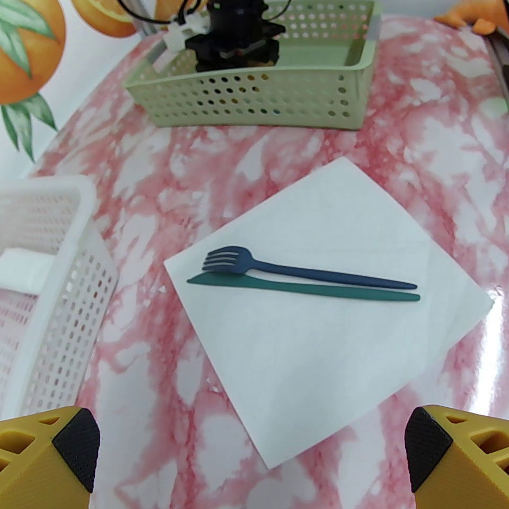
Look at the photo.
Query: Follow the gripper's pointing line: does it get within 3 centimetres of the fork at [231, 259]?
Result: No.
Query: For alignment with the teal knife at [208, 278], what lateral step should the arm take? A rough figure will do.
Result: Close to 2 centimetres left.
Query: My fingers vs the napkin at [302, 365]: how far apart, left to right? A rough figure will do.
Result: Maybe 5 centimetres right.
